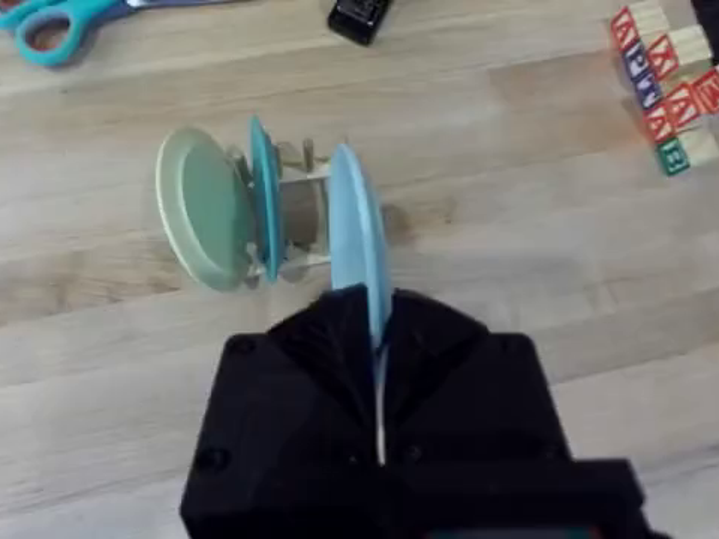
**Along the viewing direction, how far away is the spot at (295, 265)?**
0.433 m.

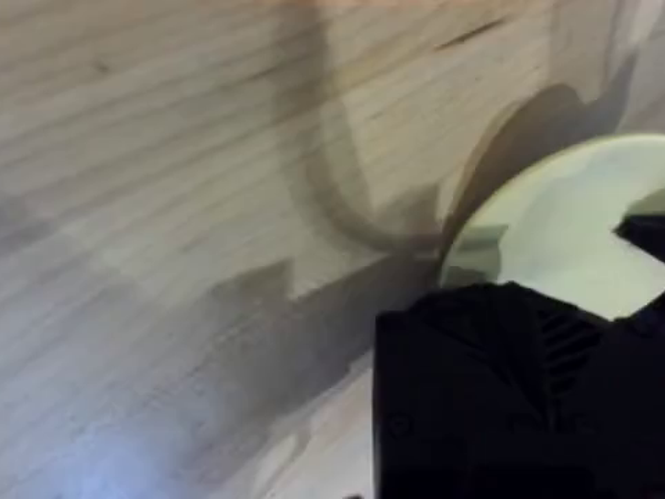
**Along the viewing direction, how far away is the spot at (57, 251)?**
0.088 m.

